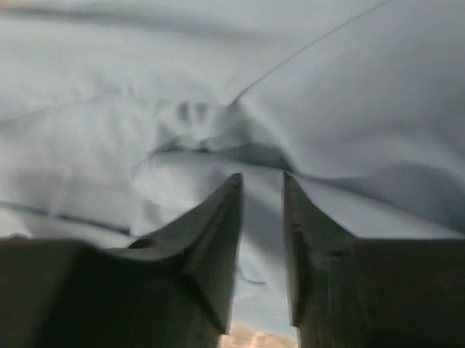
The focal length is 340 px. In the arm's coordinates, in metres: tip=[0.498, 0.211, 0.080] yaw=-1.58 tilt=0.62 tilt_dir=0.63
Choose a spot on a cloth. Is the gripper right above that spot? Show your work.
Cloth: at (367, 64)
Going straight down, the gripper lands at: (302, 139)
Gap right in the picture ≈ 0.032 m
Gap up in the picture ≈ 0.045 m
Picture right, in the arm's axes = (cos(yaw), sin(yaw)) = (cos(-1.58), sin(-1.58)) = (-0.009, -1.000)
Picture up, in the arm's axes = (-sin(yaw), cos(yaw)) = (1.000, -0.009)
Move = gap right · picture right + gap up · picture up = 0.032 · (-0.009, -1.000) + 0.045 · (1.000, -0.009) = (0.045, -0.032) m
Goal = tip + move = (0.498, 0.211) + (0.045, -0.032) = (0.543, 0.179) m
Distance to move = √(0.045² + (-0.032)²) = 0.055 m
Lined up (within 0.02 m)? 0.055 ≥ 0.02, so no
